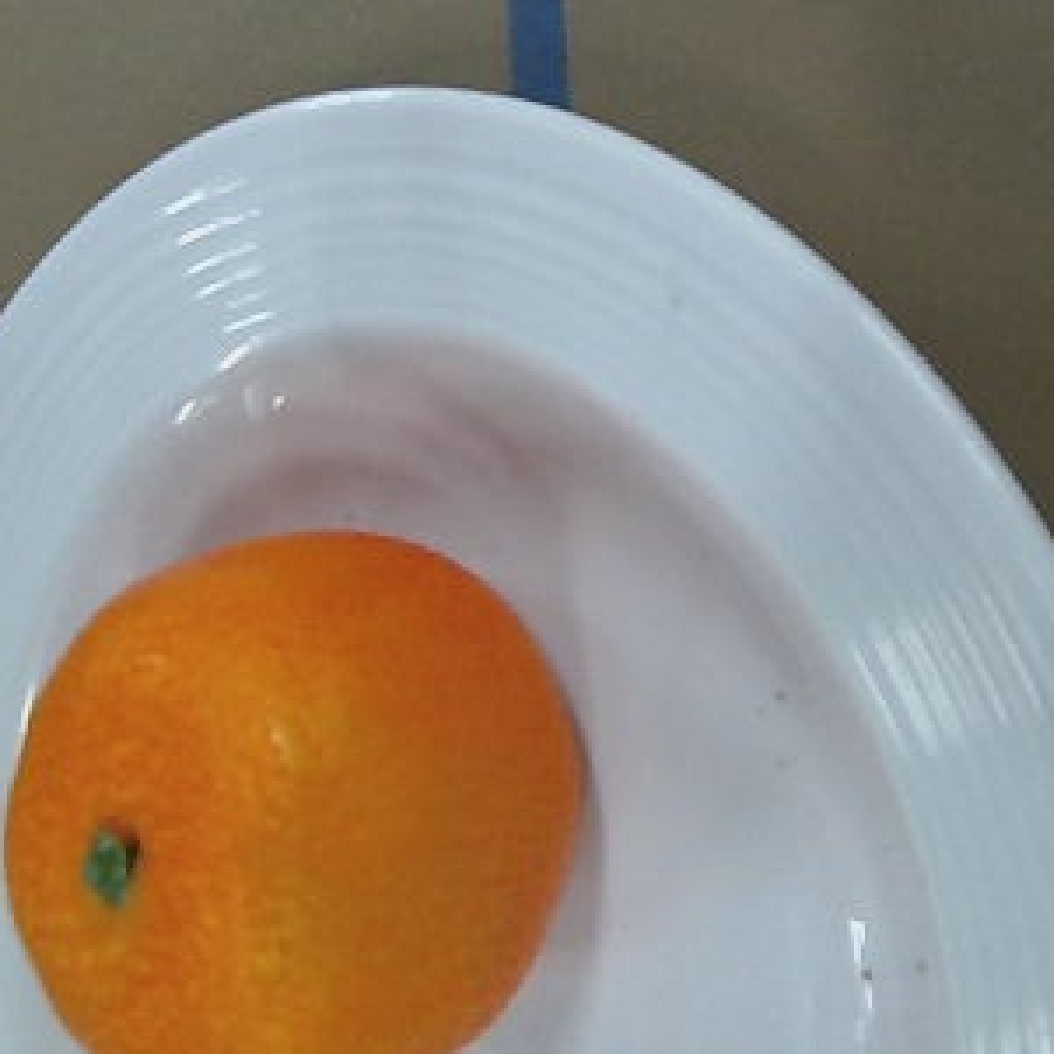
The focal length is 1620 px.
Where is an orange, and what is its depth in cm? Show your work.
Pixel: (302, 786)
Edges: (17, 916), (568, 721)
Apparent size = sqrt((568 - 17)^2 + (916 - 721)^2) = 584 px
True size ≈ 7.2 cm
Depth = focal length * true size / apparent size = 1620 * 7.2 / 584 = 20.0 cm
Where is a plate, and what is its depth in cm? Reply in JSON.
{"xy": [877, 957], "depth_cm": 19.3}
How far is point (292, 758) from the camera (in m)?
0.184
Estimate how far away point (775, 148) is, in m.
0.211
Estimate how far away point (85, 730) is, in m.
0.198
